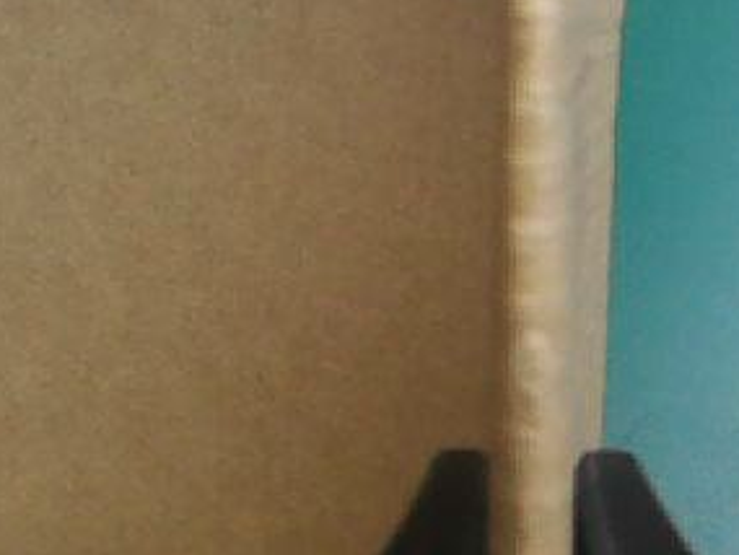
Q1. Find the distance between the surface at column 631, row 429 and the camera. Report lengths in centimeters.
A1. Approx. 49.7 cm

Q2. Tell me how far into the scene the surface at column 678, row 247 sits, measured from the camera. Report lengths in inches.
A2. Approx. 20.9 in

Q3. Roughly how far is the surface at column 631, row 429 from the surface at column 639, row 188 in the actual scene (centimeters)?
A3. Approx. 11.2 cm

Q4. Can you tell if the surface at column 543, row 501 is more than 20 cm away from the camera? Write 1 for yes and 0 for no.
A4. 0

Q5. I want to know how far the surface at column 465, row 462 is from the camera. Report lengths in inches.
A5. Approx. 4.6 in

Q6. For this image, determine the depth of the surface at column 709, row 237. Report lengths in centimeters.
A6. Approx. 52.9 cm

